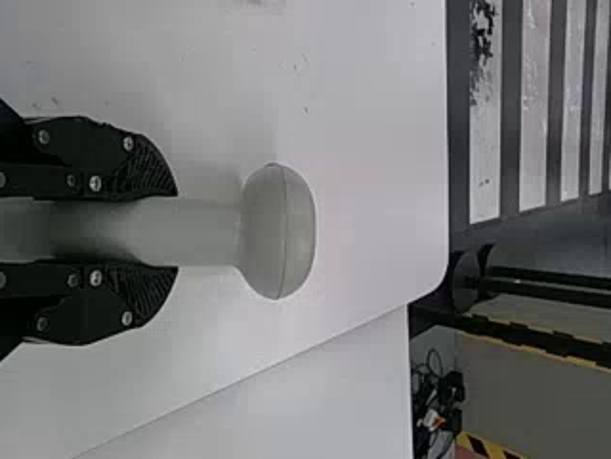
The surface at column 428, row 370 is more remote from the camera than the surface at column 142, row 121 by 174.3 centimeters.
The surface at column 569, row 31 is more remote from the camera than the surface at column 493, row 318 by 116.5 centimeters.
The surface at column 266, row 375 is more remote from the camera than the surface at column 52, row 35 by 14.5 centimeters.
